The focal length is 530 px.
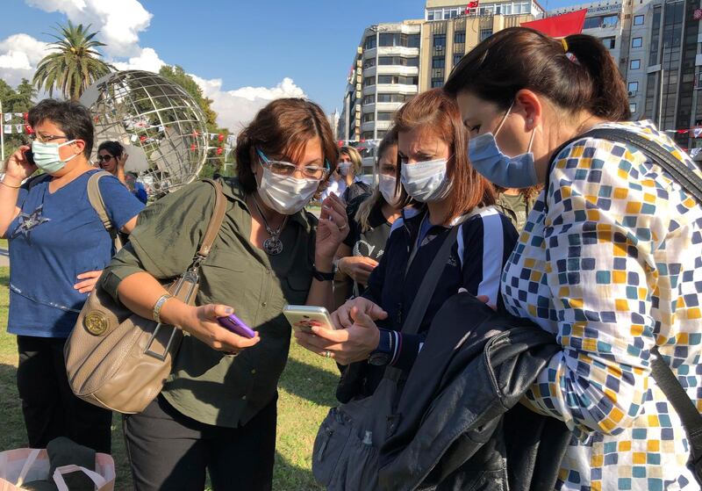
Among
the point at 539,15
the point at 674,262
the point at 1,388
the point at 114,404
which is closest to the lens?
the point at 674,262

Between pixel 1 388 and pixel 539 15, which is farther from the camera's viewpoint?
pixel 539 15

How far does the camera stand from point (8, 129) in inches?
723

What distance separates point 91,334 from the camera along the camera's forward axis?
1989 mm

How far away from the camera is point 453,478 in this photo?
3.90 feet

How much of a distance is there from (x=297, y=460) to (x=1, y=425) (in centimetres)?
244

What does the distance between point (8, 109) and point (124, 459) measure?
68.4 m

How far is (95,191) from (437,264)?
7.54 ft

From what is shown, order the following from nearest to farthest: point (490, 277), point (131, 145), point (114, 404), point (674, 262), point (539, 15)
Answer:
1. point (674, 262)
2. point (490, 277)
3. point (114, 404)
4. point (131, 145)
5. point (539, 15)

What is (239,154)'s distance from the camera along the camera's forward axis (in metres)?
2.29

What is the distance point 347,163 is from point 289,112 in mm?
4744

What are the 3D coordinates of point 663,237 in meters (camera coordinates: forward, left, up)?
(1.00, -0.59, 0.01)

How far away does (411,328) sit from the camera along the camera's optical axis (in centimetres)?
175

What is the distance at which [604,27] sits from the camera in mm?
55562

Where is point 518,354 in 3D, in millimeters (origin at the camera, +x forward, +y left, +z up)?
(1086, -342, -222)

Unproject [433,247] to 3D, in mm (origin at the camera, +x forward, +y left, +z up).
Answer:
(1861, -288, -6)

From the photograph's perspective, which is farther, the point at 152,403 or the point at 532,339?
the point at 152,403

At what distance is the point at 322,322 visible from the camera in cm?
153

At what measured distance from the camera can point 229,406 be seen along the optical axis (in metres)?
2.03

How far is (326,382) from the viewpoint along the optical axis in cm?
544

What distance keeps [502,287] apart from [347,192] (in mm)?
4834

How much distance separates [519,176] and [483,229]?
0.37m

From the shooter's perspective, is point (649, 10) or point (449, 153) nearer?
point (449, 153)
